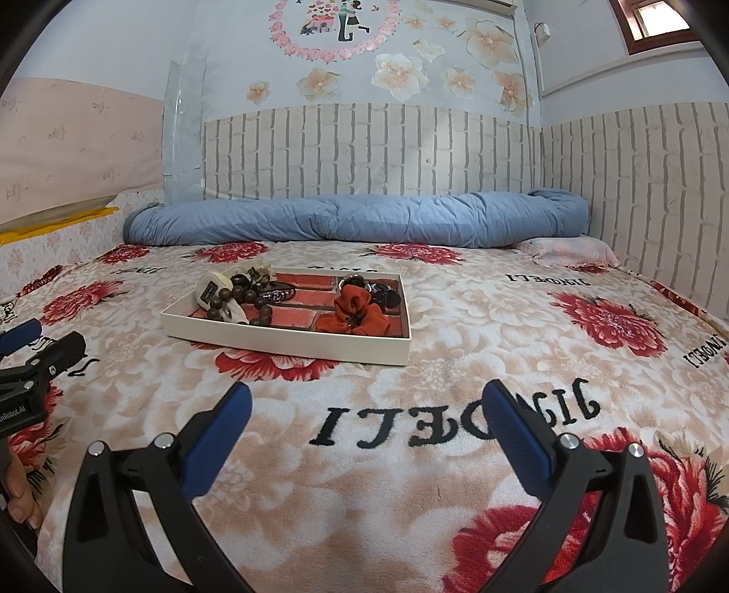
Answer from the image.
less depth (the spot at pixel [176, 102] vs the spot at pixel [250, 470]): The spot at pixel [250, 470]
how much farther the spot at pixel [357, 398] is than the spot at pixel [409, 527]: 0.125m
camera depth of the spot at pixel [457, 388]: 0.258m
distance from the spot at pixel [457, 388] to the spot at pixel [357, 398]: 0.098m
closer one (the spot at pixel [483, 124], the spot at pixel [490, 347]): The spot at pixel [490, 347]
dist the spot at pixel [176, 102] to the spot at pixel [483, 124]: 1.696m
